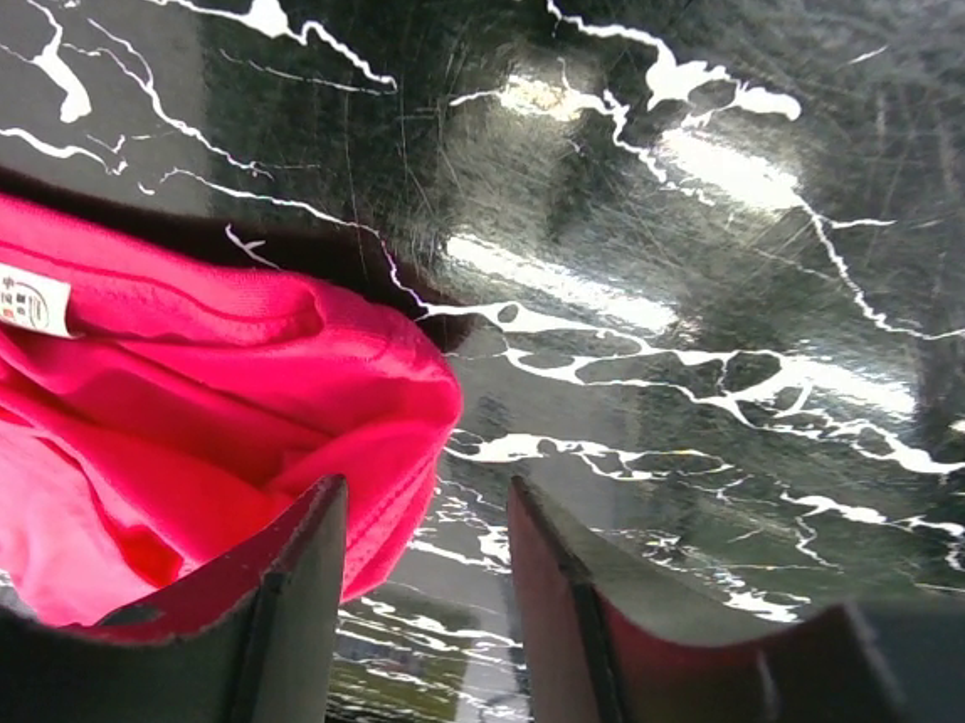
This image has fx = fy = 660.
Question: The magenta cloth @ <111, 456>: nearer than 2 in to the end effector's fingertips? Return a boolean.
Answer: False

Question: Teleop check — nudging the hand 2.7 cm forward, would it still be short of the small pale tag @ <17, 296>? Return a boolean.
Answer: True

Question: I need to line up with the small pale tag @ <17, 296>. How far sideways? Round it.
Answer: The side offset from the fingertips to the small pale tag @ <17, 296> works out to 11 cm to the left.

